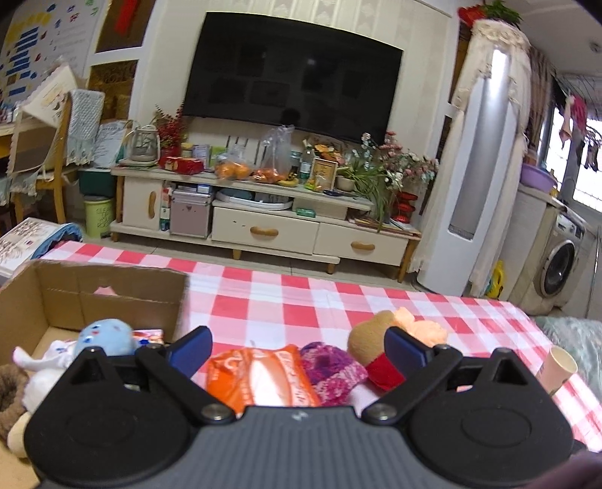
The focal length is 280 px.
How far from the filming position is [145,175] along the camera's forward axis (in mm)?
1134

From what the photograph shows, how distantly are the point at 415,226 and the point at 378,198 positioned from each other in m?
0.341

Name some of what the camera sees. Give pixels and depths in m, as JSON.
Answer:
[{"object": "cardboard box", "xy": [112, 289], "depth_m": 0.244}, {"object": "orange packet", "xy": [260, 376], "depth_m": 0.198}]

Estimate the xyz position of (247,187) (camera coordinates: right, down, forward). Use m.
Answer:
(-0.236, -0.346, 1.222)

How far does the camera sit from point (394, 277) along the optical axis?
1536mm

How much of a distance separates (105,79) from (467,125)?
2.068 m

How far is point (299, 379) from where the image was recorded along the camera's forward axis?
204 mm

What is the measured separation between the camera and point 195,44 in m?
1.104

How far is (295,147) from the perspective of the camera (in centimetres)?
140.6

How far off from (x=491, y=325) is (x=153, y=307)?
59.0 centimetres

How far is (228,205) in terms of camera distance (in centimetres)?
123.7

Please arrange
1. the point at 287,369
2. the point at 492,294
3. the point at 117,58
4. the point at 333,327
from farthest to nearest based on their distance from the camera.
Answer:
1. the point at 492,294
2. the point at 117,58
3. the point at 333,327
4. the point at 287,369

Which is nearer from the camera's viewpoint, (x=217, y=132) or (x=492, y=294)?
(x=217, y=132)

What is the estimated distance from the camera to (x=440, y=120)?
1.345m

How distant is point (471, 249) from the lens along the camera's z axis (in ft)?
4.249

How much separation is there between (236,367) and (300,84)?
1.433 meters

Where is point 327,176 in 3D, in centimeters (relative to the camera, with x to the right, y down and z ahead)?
(13.6, -43.4, 134.5)

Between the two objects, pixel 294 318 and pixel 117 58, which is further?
pixel 117 58
